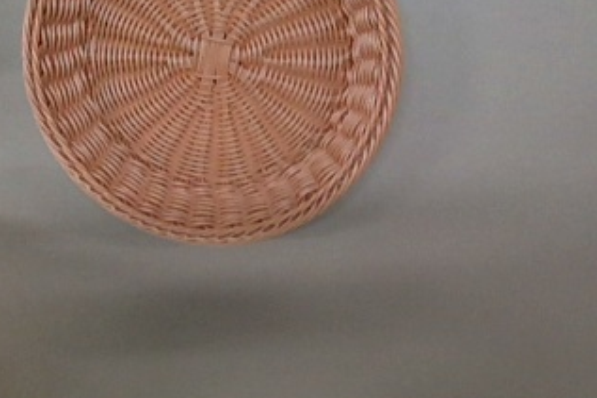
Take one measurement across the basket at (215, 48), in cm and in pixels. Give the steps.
Physical span: about 29.0 cm
Opposite edges: (23, 49), (400, 49)
Span in the image = 400 - 23 = 377 px
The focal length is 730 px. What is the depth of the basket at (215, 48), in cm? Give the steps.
Distance = focal length * physical span / span in the image = 730 * 29.0 / 377 = 56.2 cm
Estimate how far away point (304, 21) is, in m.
0.60
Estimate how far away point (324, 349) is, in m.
0.68
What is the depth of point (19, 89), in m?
0.62
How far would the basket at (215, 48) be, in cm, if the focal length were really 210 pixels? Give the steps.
Distance = focal length * physical span / span in the image = 210 * 29.0 / 377 = 16.2 cm
